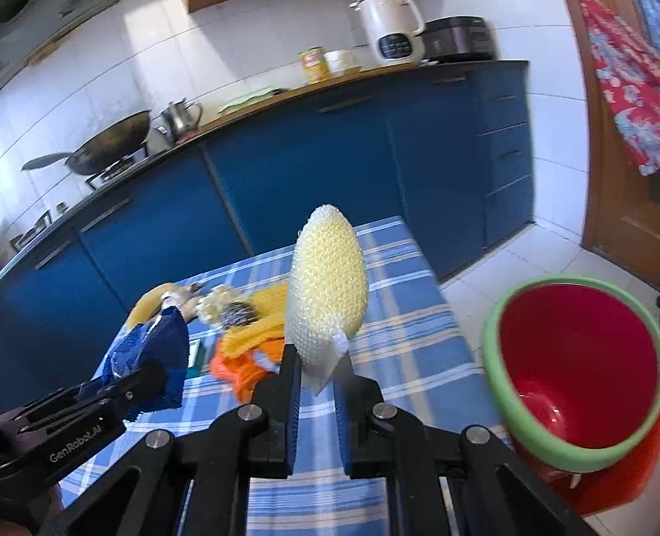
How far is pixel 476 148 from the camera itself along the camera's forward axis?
0.924 m

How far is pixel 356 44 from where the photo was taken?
1.077 m

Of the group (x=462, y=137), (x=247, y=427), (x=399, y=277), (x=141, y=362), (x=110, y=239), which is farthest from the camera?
(x=462, y=137)

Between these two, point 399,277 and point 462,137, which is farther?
point 462,137

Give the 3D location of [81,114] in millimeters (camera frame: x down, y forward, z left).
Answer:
(-613, 758, 954)

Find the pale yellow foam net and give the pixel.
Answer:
(328, 295)

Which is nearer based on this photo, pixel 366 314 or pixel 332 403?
pixel 332 403

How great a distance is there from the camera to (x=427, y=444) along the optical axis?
63 millimetres

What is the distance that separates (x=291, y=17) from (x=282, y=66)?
243 mm

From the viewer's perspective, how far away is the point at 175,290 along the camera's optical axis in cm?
46.4

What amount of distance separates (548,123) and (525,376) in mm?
1105

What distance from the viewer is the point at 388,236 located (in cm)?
47.3

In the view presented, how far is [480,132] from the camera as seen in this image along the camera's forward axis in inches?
35.57

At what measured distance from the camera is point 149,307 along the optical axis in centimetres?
47.5

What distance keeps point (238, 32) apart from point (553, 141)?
1360mm

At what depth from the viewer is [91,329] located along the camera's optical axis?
0.646m

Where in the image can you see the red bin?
(579, 369)

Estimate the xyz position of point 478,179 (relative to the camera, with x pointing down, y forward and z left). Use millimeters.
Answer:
(-326, 988, -548)

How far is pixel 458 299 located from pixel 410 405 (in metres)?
0.915
